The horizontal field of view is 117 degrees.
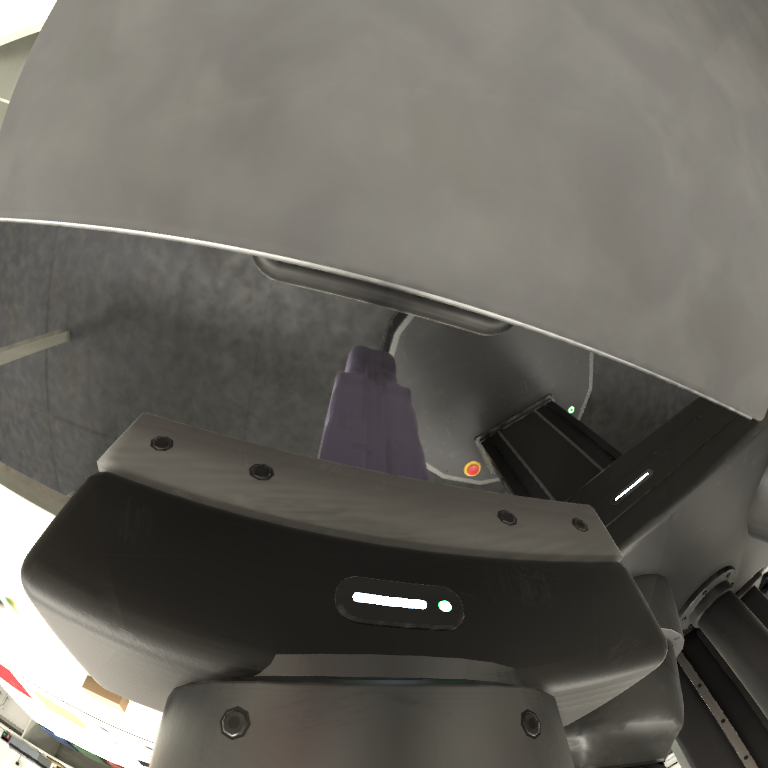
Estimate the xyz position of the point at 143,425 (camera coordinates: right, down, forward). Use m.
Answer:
(-0.049, 0.008, 0.066)

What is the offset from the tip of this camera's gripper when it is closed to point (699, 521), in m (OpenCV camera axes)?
(0.259, 0.116, 0.027)

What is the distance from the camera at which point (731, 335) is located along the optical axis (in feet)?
0.456

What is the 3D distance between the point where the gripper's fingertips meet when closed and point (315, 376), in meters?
0.981

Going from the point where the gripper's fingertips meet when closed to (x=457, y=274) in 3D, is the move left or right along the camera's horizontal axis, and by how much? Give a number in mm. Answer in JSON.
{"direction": "right", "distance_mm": 33}

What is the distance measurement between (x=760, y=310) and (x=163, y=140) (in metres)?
0.303

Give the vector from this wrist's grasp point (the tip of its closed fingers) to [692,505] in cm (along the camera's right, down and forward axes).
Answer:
(23.8, 9.7, 1.9)

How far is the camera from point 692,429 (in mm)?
240

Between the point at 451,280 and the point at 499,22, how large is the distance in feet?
0.370

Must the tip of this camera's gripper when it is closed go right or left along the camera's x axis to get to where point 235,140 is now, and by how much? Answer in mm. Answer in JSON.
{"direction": "left", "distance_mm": 44}

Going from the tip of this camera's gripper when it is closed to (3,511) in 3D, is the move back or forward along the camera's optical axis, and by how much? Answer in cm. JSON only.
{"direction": "forward", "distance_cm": 12.0}

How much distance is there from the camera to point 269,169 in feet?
0.361

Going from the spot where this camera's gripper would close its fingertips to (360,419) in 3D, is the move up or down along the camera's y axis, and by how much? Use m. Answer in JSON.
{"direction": "down", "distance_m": 0.017}

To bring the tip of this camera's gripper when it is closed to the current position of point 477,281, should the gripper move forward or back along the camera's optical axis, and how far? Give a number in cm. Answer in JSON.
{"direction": "back", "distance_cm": 5.9}

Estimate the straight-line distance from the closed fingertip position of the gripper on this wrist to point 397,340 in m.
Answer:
0.698

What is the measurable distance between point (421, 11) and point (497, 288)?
11.6 cm

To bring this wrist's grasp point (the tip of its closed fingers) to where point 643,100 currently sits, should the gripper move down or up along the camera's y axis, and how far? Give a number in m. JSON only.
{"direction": "up", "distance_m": 0.118}

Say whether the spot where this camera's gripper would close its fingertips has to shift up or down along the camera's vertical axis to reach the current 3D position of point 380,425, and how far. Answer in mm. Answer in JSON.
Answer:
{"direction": "down", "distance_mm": 19}

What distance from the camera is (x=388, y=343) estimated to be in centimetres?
94.0

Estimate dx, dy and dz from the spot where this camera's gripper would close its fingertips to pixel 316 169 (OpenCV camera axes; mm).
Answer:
(-15, -66, -74)
